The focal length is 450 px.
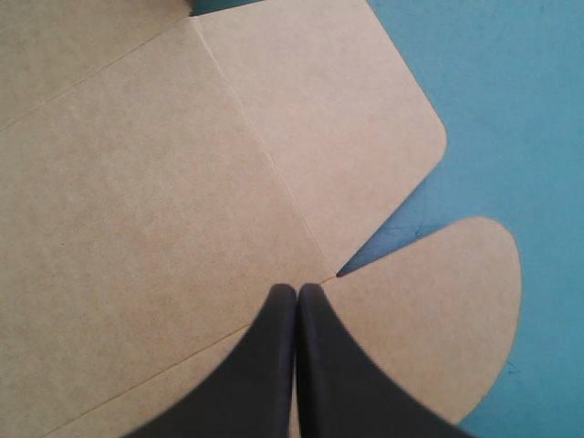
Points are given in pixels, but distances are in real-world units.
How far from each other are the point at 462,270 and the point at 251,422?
0.237m

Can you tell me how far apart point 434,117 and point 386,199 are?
65 millimetres

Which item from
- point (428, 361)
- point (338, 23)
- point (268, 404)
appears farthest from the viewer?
point (338, 23)

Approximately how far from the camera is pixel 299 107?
0.296m

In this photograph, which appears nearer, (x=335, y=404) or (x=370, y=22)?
(x=335, y=404)

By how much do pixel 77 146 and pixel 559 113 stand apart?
309 mm

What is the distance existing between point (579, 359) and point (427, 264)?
0.338 feet

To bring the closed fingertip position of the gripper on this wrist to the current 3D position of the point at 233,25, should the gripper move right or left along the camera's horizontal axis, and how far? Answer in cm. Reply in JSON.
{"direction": "left", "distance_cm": 4.1}

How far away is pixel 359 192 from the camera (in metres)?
0.284

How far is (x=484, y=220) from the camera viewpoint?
280 millimetres

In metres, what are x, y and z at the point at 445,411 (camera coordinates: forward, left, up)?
(0.253, -0.086, -0.119)

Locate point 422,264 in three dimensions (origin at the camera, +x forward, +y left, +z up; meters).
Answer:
(0.270, -0.079, -0.040)

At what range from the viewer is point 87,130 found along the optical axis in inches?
11.38

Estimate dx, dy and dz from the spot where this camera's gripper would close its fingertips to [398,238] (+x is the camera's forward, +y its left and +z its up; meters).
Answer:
(0.161, -0.066, 0.006)

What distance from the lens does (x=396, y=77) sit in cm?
30.4

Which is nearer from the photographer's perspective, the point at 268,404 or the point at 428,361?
the point at 268,404

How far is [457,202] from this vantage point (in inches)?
11.25

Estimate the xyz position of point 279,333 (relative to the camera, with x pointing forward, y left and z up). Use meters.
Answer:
(0.091, 0.002, -0.027)

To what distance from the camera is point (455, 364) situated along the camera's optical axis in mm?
260

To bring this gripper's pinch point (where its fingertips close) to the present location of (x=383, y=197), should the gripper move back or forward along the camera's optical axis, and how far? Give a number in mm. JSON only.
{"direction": "forward", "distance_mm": 162}

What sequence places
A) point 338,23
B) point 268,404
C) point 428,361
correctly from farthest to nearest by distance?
point 338,23
point 428,361
point 268,404

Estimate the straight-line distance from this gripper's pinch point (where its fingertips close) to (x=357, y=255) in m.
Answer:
0.166

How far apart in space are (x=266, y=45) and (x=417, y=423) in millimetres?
281

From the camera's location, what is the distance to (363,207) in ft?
0.925

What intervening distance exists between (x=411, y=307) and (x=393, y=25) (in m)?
0.189

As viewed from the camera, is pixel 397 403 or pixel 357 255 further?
pixel 357 255

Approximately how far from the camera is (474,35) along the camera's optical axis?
307 millimetres
